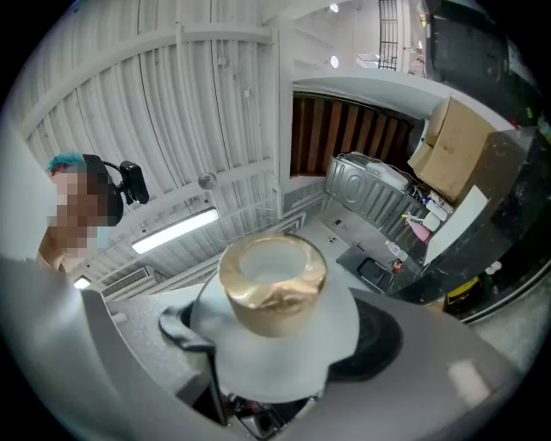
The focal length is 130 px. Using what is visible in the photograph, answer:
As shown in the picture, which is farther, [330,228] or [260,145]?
[330,228]

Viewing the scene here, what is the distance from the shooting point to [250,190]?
2.136 m

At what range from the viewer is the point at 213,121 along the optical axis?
1.214 meters

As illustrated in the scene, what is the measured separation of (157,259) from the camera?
1.729 metres

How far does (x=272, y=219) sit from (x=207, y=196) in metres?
1.460

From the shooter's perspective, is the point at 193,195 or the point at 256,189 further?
the point at 256,189

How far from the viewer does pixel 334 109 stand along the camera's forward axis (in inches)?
59.67

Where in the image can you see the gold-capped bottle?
(272, 288)

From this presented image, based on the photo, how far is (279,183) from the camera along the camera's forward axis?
2086 mm

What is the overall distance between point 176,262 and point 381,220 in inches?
124.52

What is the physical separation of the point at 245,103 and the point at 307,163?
54.04 inches

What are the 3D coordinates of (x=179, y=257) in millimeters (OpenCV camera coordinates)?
(-1769, 694, 2009)

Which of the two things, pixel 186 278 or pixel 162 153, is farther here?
pixel 186 278

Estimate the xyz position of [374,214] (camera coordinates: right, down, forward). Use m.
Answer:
(1.030, -0.054, 1.189)

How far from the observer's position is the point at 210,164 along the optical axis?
4.951ft

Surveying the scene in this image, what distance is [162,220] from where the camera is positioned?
151.1 centimetres

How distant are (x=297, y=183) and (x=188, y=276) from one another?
2587 mm

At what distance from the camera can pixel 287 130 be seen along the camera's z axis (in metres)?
1.564
